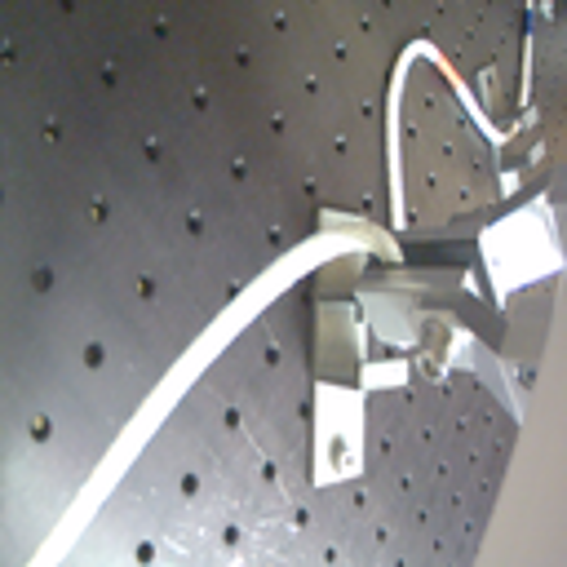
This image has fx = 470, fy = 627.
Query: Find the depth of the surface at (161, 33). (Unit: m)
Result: 0.167 m.
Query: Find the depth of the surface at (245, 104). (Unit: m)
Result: 0.175 m.
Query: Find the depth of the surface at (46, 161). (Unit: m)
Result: 0.131 m.
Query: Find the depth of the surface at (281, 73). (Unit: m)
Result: 0.186 m.
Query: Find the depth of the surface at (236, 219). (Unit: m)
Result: 0.172 m.
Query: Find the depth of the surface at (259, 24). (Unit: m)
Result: 0.180 m.
